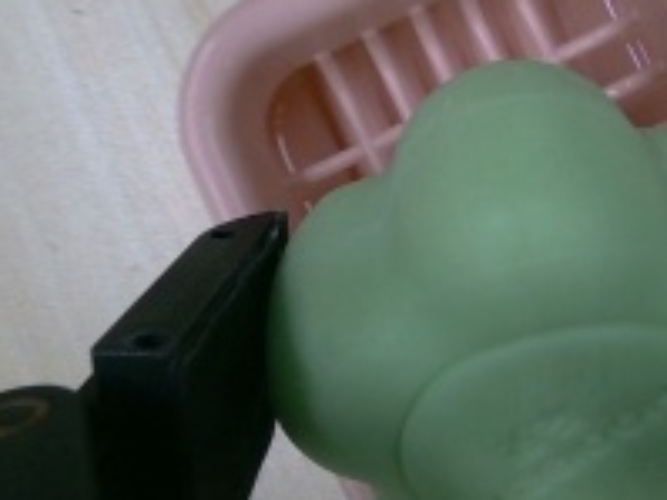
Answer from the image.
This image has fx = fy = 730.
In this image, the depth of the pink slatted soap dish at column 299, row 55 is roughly 11.3 centimeters.
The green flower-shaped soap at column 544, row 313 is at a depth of 6.1 centimeters.
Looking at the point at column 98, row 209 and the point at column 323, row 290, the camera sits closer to the point at column 323, row 290.
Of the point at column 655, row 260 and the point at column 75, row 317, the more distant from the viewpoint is the point at column 75, row 317.
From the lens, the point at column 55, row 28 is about 15.3 centimeters away.
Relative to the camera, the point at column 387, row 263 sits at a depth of 7.0 centimeters.
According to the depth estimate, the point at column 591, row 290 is 6.0 centimeters from the camera.
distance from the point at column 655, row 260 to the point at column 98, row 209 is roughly 12.0 centimeters
